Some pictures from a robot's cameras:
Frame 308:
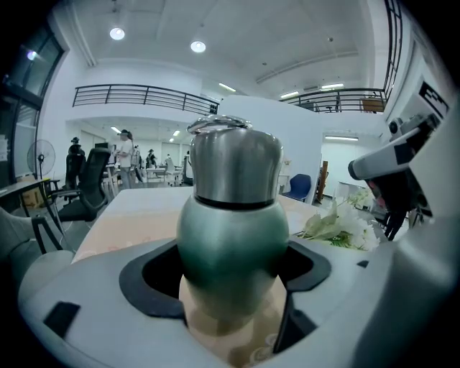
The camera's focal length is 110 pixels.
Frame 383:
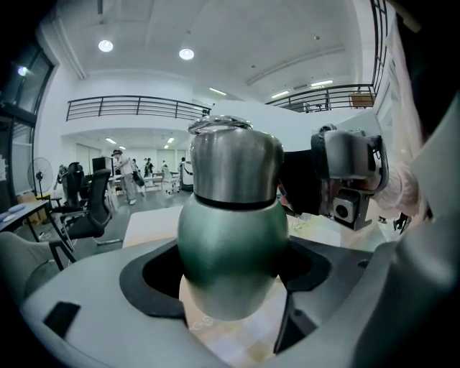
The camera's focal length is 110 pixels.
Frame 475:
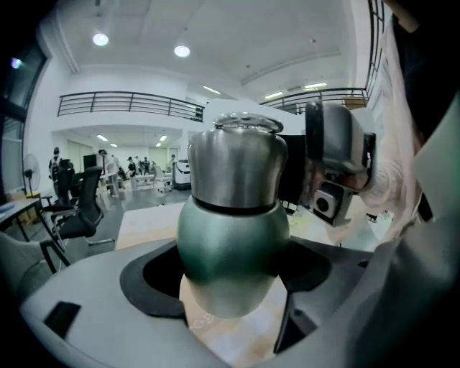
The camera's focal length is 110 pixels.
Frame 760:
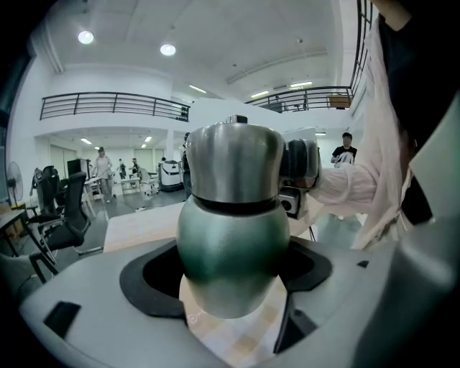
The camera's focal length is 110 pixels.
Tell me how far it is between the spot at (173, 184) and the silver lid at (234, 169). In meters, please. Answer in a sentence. Taking depth into account, the spot at (173, 184) and the silver lid at (234, 169) are 3.87 metres apart.
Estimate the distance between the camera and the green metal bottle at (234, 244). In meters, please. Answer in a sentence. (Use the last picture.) The distance between the lens and the green metal bottle at (234, 244) is 0.10 metres.
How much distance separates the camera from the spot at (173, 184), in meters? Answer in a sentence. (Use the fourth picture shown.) The spot at (173, 184) has a depth from the camera of 3.44 metres.
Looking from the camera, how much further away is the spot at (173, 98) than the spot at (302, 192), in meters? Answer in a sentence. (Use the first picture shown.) The depth of the spot at (173, 98) exceeds that of the spot at (302, 192) by 1.25 metres.
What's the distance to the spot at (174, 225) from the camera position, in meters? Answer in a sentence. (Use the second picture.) The z-distance from the camera to the spot at (174, 225) is 0.40 metres.
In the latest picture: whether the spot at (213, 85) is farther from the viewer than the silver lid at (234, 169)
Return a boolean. true
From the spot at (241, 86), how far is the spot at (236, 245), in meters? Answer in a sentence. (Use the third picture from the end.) The direct distance between the spot at (241, 86) and the spot at (236, 245) works out to 7.67 metres.
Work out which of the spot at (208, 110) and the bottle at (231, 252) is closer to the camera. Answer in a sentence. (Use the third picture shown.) Of the two, the spot at (208, 110) and the bottle at (231, 252), the one nearest the camera is the bottle at (231, 252).
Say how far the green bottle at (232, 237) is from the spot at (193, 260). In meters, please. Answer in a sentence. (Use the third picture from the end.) The Euclidean distance from the green bottle at (232, 237) to the spot at (193, 260) measures 0.06 metres.
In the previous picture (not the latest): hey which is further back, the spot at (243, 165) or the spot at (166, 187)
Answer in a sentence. For the spot at (243, 165) versus the spot at (166, 187), the deeper object is the spot at (166, 187).
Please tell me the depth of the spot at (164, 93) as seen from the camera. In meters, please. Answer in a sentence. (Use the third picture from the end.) Looking through the camera, the spot at (164, 93) is about 3.19 metres away.
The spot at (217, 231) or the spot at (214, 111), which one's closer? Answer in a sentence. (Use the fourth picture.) Looking at the spot at (214, 111) and the spot at (217, 231), what sits nearer the lens is the spot at (217, 231).
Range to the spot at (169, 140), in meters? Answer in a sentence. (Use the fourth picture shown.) The camera sees the spot at (169, 140) at a depth of 3.79 metres.
